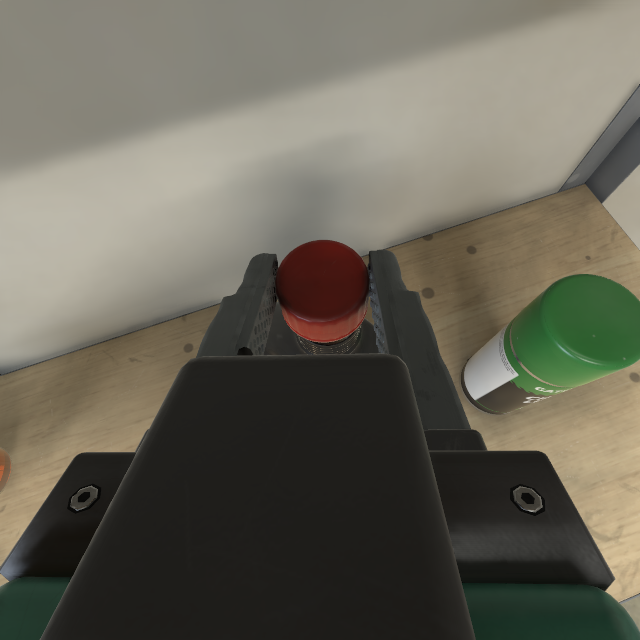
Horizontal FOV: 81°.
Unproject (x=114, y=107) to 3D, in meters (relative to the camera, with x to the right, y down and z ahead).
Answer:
(-0.120, -0.124, 0.219)

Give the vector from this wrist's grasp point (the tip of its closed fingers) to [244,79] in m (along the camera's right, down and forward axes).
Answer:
(-0.048, -0.125, 0.063)

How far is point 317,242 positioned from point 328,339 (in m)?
0.041

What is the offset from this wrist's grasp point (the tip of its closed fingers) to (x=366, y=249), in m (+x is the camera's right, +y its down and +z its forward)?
(0.055, -0.063, 0.291)

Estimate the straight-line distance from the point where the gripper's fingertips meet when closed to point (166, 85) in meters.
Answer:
0.154

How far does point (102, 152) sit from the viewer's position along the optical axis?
241mm

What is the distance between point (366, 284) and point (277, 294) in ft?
0.117

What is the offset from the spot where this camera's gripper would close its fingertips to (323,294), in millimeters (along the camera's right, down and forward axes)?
(0, 13, -19)

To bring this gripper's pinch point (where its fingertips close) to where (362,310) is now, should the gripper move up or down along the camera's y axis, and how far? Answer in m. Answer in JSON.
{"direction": "down", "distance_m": 0.019}

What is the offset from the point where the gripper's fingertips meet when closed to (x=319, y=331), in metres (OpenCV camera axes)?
(-0.002, 0.027, -0.015)

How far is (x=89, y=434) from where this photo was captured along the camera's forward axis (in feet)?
1.280

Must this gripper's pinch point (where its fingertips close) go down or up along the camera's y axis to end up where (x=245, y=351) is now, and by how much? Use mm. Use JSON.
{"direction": "down", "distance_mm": 27}

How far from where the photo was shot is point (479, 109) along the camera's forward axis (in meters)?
0.317

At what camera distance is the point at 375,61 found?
248mm

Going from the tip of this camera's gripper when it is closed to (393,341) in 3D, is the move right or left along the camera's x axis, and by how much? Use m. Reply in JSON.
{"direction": "right", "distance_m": 0.019}

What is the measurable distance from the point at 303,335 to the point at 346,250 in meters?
0.040

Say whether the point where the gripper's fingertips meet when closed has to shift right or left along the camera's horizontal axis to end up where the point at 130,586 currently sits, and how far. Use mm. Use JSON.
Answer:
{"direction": "left", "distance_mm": 16}

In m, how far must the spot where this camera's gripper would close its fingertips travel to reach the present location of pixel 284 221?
0.209

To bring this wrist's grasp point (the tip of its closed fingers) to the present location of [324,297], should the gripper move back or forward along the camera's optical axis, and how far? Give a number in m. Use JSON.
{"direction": "back", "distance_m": 0.019}

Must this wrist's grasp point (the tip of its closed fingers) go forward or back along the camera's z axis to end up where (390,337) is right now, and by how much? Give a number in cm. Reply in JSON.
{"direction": "back", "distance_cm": 5.9}
